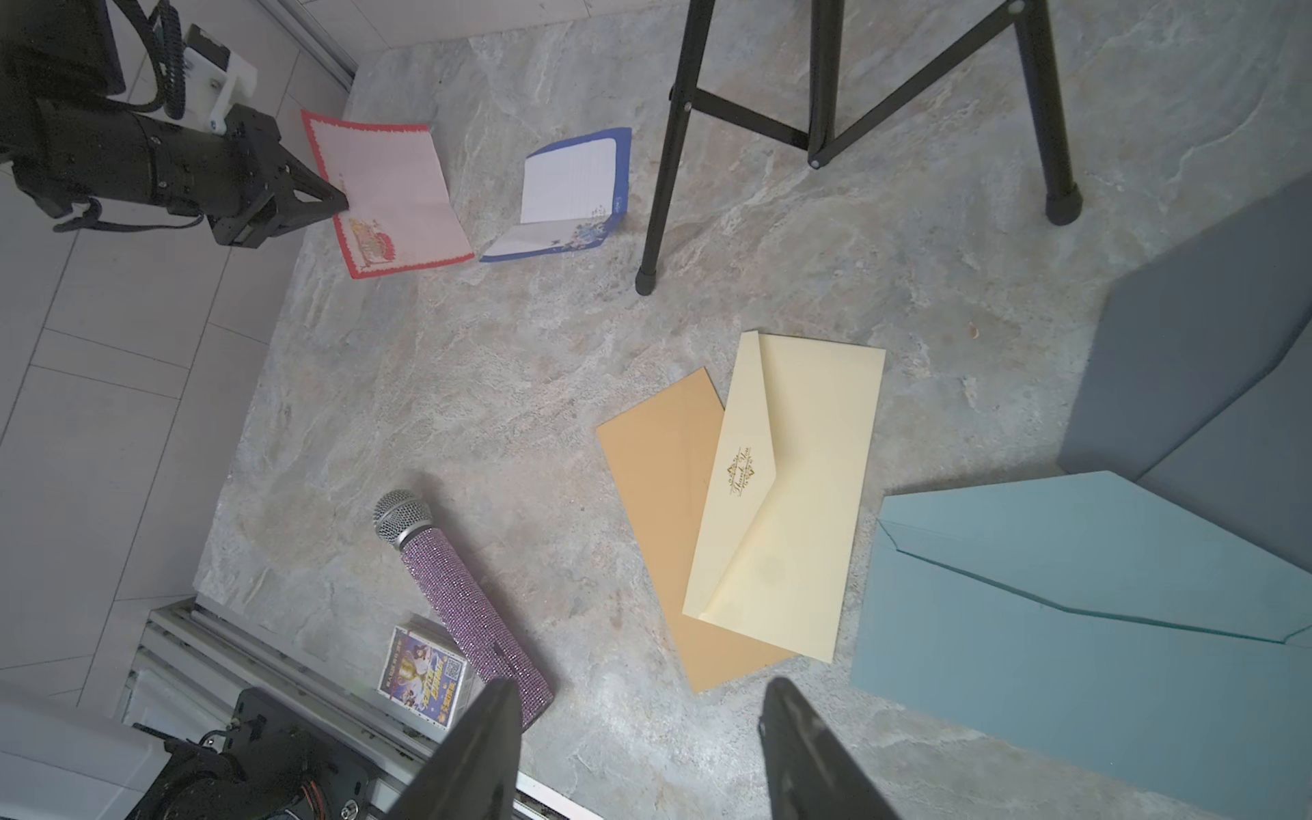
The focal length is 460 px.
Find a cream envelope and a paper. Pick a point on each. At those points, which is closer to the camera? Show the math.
Cream envelope: at (767, 579), depth ≈ 35.0 cm
Paper: at (398, 226), depth ≈ 49.1 cm
Compare the depths: 35.0 < 49.1
Closer to the camera: cream envelope
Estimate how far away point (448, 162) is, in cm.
55.8
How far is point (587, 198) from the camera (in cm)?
47.7
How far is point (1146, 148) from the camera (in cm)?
32.2
